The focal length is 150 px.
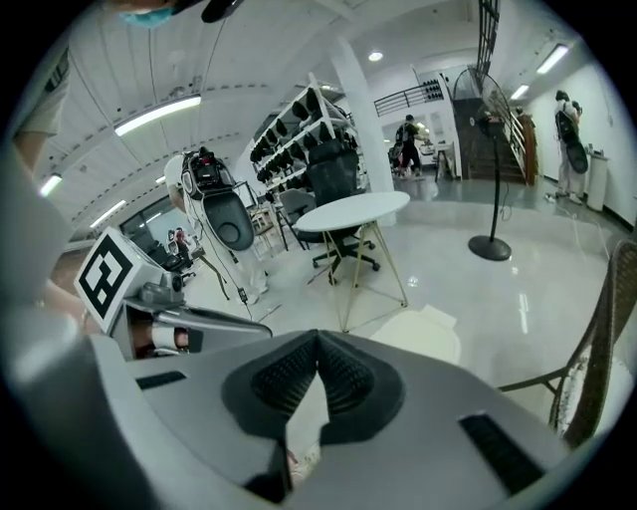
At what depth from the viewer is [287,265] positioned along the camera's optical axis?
5.935 ft

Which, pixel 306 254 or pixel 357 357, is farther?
pixel 306 254

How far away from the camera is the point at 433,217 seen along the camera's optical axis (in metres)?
1.546

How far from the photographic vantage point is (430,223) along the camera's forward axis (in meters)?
1.608

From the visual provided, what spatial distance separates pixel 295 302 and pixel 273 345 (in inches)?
46.28

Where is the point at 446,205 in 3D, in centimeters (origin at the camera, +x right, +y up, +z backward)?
(142.0, 57.6, -136.9)

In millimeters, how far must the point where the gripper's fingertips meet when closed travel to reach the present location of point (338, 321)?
901

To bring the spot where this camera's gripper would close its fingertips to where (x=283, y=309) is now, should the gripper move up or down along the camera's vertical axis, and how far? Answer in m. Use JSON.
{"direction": "down", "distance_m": 0.378}

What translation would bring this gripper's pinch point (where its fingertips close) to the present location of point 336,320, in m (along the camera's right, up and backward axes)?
(0.108, -0.364, -0.826)

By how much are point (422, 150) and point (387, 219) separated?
515.2 cm

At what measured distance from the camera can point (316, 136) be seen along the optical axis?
1.455 meters

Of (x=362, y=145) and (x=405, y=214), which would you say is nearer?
(x=362, y=145)

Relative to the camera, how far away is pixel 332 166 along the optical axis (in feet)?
4.123

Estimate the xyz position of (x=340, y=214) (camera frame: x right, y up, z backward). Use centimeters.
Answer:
(7.3, 15.6, -54.7)

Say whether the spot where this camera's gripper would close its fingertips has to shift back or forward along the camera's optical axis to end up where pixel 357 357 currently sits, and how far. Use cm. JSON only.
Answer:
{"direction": "back", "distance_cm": 3.0}

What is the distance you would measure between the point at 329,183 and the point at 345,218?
100.4 cm

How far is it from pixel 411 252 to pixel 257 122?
4.164 metres

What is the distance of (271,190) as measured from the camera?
106.23 inches

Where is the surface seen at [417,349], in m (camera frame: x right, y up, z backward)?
(0.237, -0.229, -0.298)

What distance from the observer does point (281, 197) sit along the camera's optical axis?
1523mm

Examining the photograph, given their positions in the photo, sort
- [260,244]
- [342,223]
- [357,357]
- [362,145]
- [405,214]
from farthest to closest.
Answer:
[260,244], [405,214], [362,145], [342,223], [357,357]

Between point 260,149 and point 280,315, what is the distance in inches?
101.23

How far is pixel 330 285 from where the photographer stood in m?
1.250

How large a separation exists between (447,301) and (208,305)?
2338 millimetres

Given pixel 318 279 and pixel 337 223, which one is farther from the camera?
pixel 318 279

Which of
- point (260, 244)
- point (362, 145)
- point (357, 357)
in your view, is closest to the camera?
point (357, 357)

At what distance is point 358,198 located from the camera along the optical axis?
2.454 ft
